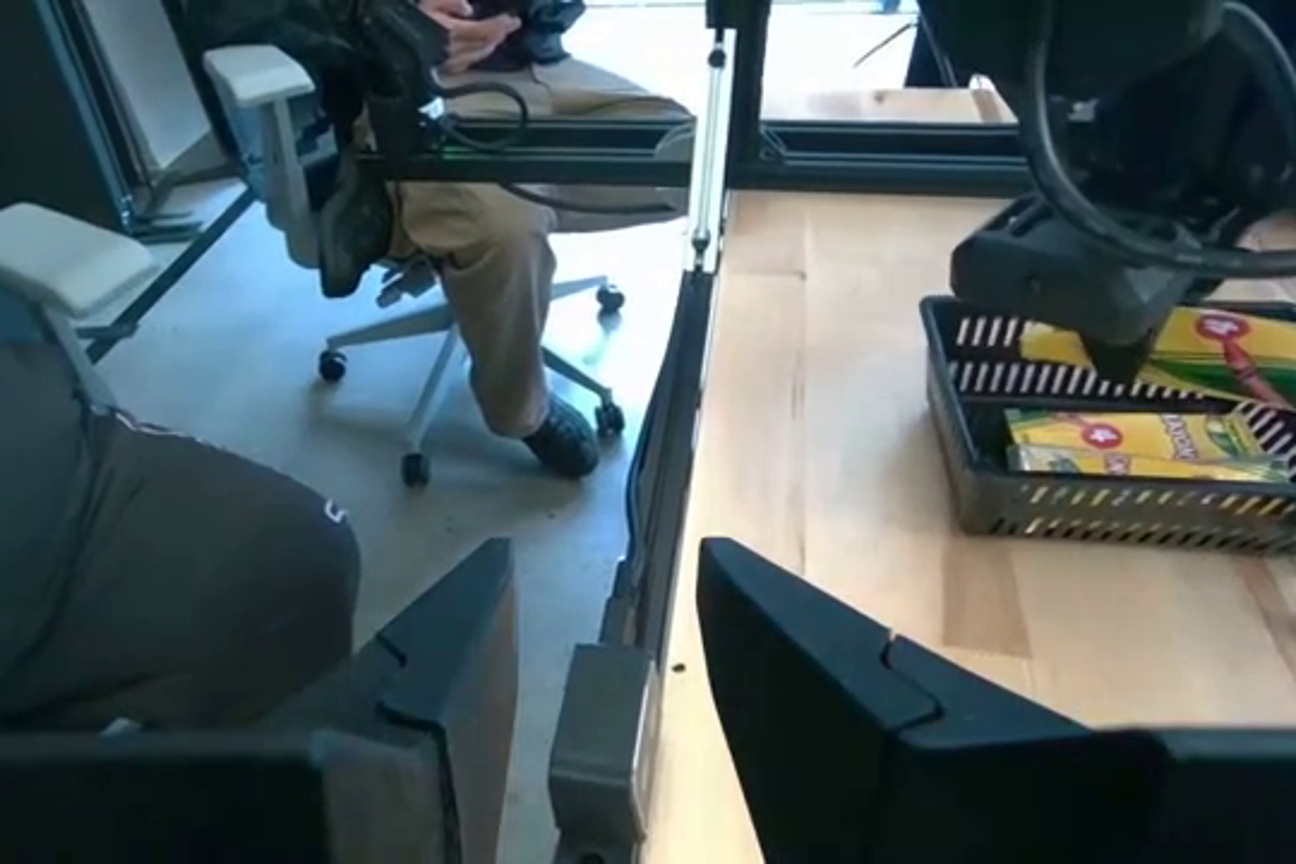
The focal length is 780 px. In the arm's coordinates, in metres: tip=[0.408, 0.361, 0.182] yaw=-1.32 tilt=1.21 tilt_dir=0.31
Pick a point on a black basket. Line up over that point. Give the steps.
Black basket: pixel (1196, 514)
Spot straight below the gripper: below the picture
Gap right in the picture: about 0.211 m
Gap up in the picture: about 0.129 m
Picture right, in the arm's axes = (cos(yaw), sin(yaw)) = (cos(-1.32), sin(-1.32)) = (0.248, -0.969)
Picture up, in the arm's axes = (-sin(yaw), cos(yaw)) = (0.969, 0.248)
Move = gap right * picture right + gap up * picture up = 0.211 * (0.248, -0.969) + 0.129 * (0.969, 0.248) = (0.177, -0.172) m
Goal = tip + move = (0.408, 0.361) + (0.177, -0.172) = (0.585, 0.189) m
Distance to move = sqrt(0.177^2 + (-0.172)^2) = 0.247 m
Lined up before the move (within 0.02 m)? 0.247 >= 0.02, so no
